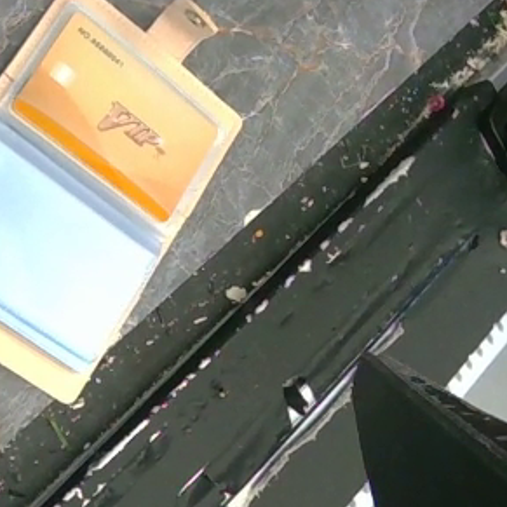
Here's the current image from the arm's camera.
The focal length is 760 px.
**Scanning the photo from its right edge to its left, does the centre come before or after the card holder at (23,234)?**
before

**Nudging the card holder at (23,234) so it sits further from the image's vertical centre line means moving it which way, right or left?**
left

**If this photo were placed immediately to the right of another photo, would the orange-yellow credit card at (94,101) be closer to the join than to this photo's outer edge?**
yes

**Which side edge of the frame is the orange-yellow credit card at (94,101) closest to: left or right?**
left

